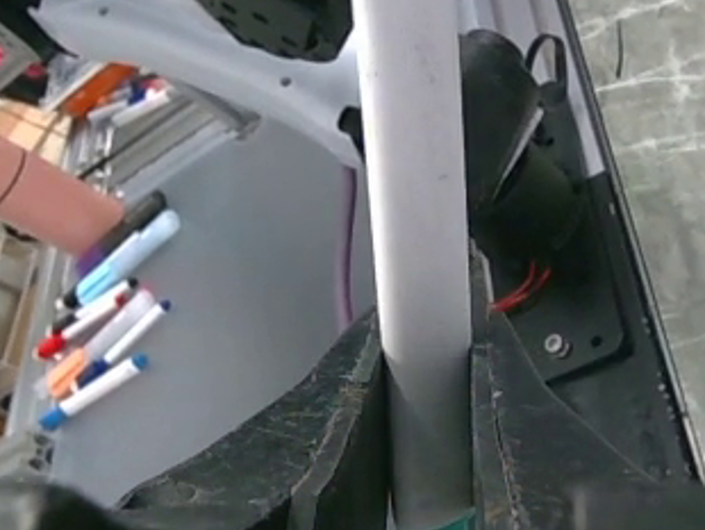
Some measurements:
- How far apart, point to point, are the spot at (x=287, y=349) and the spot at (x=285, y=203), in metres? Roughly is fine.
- Somewhere around 0.13 metres.
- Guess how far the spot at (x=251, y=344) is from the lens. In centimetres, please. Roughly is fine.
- Estimated at 65 centimetres.
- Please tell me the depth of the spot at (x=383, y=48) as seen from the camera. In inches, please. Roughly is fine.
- About 4 inches from the camera.
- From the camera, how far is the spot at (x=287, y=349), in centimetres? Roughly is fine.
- Somewhere near 62 centimetres.
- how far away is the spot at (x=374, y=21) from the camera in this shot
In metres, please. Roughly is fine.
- Estimated at 0.10 metres.
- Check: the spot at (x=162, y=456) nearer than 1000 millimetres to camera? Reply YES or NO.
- YES.
